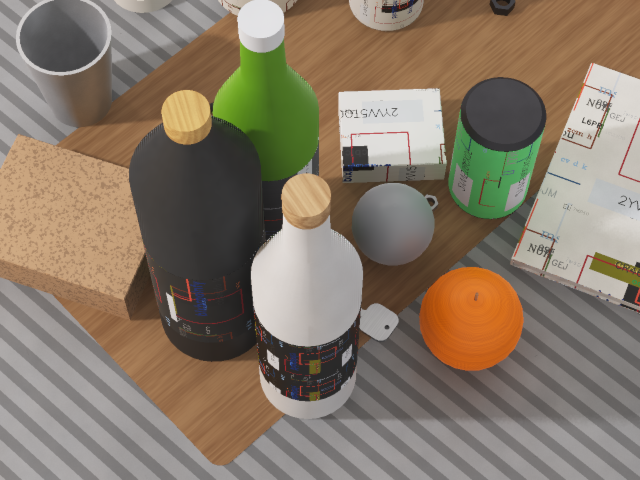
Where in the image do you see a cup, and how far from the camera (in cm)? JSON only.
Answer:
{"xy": [65, 49], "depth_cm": 127.3}

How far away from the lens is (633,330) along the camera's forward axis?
47.45 inches

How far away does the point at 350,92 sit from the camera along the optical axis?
4.159 feet

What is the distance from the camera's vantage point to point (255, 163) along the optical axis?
3.273 ft

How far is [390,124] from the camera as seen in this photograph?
1.254 metres

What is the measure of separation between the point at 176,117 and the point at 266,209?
0.708 ft

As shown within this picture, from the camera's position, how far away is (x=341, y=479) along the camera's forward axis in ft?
3.774

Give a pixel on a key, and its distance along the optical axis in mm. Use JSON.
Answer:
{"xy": [378, 322], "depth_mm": 1203}

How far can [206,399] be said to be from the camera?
46.36 inches

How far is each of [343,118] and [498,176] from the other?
0.502 feet

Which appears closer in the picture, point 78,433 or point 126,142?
point 78,433

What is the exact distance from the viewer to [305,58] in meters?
1.316

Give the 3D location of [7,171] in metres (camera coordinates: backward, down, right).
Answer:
(-1.218, -0.055, -0.253)

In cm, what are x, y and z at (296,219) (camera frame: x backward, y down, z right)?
(-91.6, -1.2, -1.4)

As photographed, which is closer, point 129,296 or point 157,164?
point 157,164

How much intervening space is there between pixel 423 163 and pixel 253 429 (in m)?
0.260

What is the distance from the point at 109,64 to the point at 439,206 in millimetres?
295

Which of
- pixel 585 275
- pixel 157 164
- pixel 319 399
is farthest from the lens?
pixel 585 275

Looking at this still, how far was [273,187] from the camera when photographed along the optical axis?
1102mm
